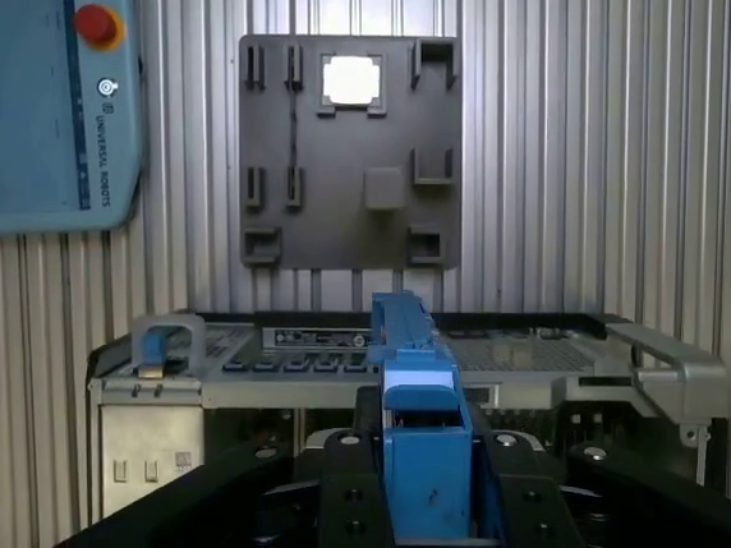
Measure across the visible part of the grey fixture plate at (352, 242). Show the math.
Real size ≈ 21.7 cm
Opposite edges: (350, 36), (350, 270)
Size in pixels = 270 − 36 = 234 px
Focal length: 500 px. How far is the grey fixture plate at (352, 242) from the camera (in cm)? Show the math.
Depth = focal length × real size ÷ size in pixels = 500 × 21.7 ÷ 234 = 46.4 cm
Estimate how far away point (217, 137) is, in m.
0.468
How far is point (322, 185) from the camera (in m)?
0.470
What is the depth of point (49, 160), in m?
0.440
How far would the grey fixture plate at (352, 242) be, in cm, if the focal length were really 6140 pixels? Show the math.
Depth = focal length × real size ÷ size in pixels = 6140 × 21.7 ÷ 234 = 569.4 cm
